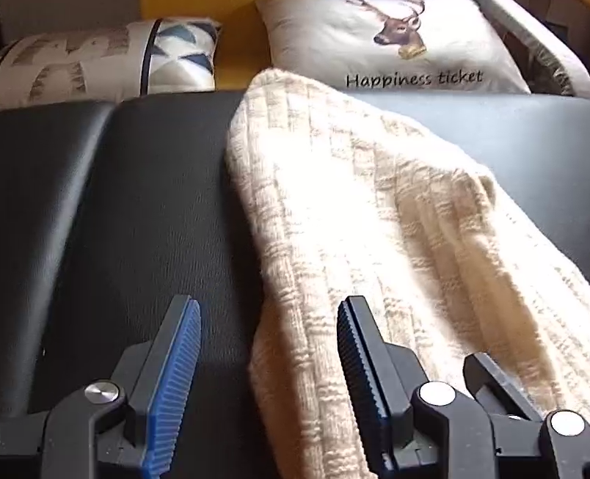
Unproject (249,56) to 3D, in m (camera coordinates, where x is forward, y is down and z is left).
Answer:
(0.960, -0.414, 0.102)

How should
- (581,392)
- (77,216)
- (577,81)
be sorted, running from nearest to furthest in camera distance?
(581,392)
(77,216)
(577,81)

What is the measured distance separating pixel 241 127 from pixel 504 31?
2.522ft

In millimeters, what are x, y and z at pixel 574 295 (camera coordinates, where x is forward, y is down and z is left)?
(331, 55, -238)

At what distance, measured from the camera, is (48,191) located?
421 mm

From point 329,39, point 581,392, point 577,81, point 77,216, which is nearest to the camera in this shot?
point 581,392

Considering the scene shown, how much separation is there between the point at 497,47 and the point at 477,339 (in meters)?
0.760

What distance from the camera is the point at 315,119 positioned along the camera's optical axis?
1.526 ft

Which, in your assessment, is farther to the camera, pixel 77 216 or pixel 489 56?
pixel 489 56

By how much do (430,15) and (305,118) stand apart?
0.573m

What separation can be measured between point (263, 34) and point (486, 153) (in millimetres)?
680

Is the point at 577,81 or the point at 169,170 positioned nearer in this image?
the point at 169,170

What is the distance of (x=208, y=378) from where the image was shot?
0.307 m

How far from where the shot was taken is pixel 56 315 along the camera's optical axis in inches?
12.87

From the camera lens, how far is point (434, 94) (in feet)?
1.806

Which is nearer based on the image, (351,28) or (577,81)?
(577,81)

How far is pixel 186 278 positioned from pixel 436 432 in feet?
0.997

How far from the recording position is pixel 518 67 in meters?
0.839

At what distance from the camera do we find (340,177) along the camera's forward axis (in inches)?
16.29

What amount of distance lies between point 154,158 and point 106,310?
0.615 ft

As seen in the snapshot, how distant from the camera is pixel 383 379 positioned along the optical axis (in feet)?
0.306

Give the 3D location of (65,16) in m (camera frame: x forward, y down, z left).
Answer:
(0.868, -0.515, 0.541)

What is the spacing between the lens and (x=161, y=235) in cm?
39.1
